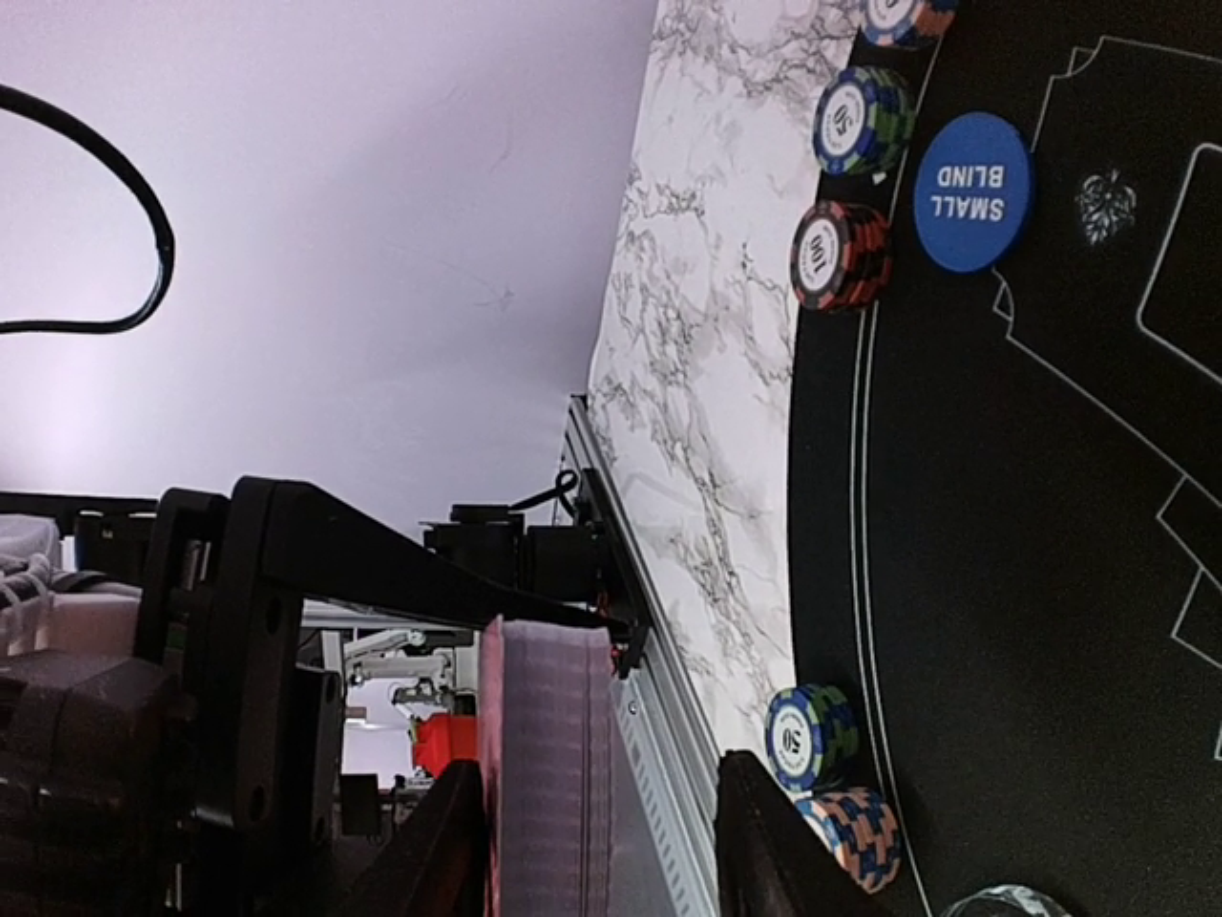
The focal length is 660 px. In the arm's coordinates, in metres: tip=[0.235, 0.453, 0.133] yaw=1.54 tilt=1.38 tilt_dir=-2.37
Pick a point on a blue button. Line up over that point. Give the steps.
Blue button: at (974, 180)
Where the gripper would land: (1071, 698)
Gap right in the picture ≈ 0.007 m, after correcting for the viewing angle (in raw pixels, the point is left of the landing spot)
Gap up in the picture ≈ 0.140 m
Picture right, in the arm's axes = (cos(yaw), sin(yaw)) = (cos(1.54), sin(1.54)) = (0.031, 1.000)
Picture up, in the arm's axes = (-sin(yaw), cos(yaw)) = (-1.000, 0.031)
Move = gap right · picture right + gap up · picture up = 0.007 · (0.031, 1.000) + 0.140 · (-1.000, 0.031) = (-0.140, 0.011) m
Target = tip + move = (0.235, 0.453) + (-0.140, 0.011) = (0.095, 0.464) m
Length of the move = √((-0.140)² + 0.011²) = 0.140 m
Lined up already (within 0.02 m)? 0.140 ≥ 0.02, so no
